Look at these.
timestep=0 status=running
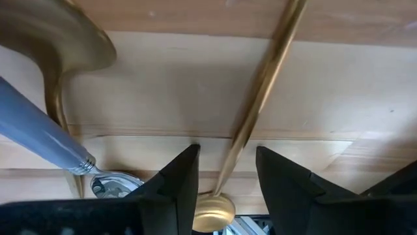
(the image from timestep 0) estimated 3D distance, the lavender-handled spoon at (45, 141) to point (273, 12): 8.8 centimeters
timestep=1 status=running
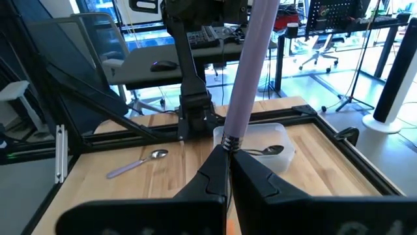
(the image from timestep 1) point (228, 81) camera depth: 307.5 centimeters
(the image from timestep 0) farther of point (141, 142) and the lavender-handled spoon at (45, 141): point (141, 142)
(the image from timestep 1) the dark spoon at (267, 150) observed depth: 55.8 centimeters
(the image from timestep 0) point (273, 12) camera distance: 6.0 centimeters
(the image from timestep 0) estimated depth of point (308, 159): 12.0 centimeters
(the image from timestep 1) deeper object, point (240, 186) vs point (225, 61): point (225, 61)
